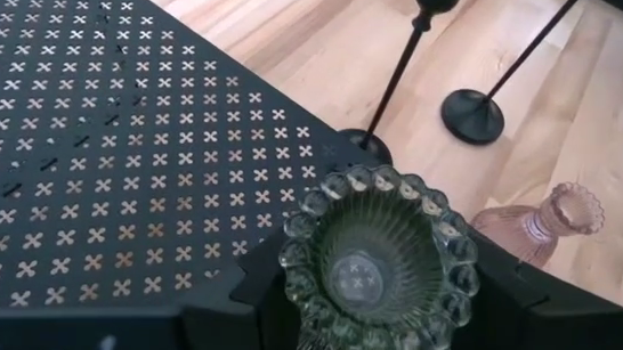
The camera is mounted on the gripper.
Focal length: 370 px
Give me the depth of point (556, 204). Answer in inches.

9.8

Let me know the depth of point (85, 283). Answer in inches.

5.9

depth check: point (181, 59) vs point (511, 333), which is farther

point (181, 59)

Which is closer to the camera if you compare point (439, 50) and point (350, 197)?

point (350, 197)

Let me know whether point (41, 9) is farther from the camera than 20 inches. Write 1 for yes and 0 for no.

0

